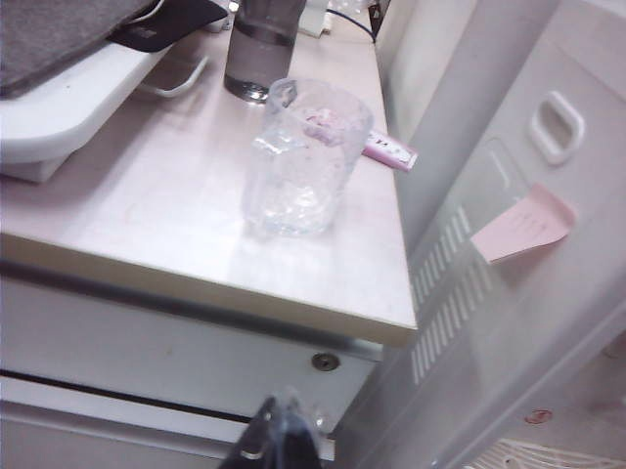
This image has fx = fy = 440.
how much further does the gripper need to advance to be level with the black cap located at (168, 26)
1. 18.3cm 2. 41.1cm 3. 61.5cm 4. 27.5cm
2

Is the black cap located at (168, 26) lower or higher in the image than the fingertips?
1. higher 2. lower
1

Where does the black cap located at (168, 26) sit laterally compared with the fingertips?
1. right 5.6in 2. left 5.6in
2

